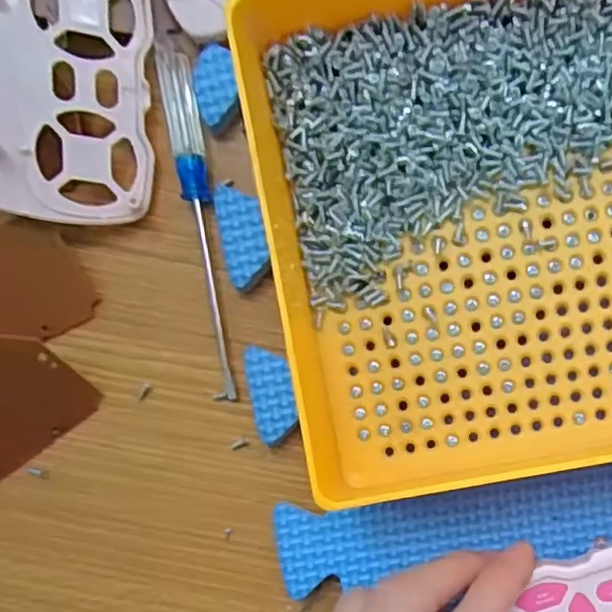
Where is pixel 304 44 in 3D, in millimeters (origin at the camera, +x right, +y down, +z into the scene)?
(4, -75, 222)

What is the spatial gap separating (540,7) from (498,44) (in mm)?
16

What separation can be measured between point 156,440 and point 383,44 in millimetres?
153

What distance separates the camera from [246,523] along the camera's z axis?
0.763 ft

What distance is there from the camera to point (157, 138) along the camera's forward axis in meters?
0.260

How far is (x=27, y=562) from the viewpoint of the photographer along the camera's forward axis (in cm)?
25.4

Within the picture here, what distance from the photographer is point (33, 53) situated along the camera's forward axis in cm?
25.7

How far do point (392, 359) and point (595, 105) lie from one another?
0.101 m

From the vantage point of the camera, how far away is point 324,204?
0.219 meters

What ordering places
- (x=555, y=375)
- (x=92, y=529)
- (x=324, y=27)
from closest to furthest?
(x=555, y=375) < (x=324, y=27) < (x=92, y=529)

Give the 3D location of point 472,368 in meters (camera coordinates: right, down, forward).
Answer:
(0.054, 0.021, 0.201)

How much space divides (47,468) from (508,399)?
0.169 m

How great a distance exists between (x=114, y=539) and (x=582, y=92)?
8.85 inches

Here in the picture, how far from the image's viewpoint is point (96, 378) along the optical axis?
255 millimetres

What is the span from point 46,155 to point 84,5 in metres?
0.050

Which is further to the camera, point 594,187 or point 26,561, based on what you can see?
point 26,561

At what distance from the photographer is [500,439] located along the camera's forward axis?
0.194 meters

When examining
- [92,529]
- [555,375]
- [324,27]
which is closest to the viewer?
[555,375]

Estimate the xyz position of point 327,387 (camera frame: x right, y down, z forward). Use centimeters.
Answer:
(0.8, 2.8, 21.1)

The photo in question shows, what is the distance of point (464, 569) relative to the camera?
6.87 inches

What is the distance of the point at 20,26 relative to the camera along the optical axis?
0.258 meters

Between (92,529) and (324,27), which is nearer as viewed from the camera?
(324,27)

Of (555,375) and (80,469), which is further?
(80,469)
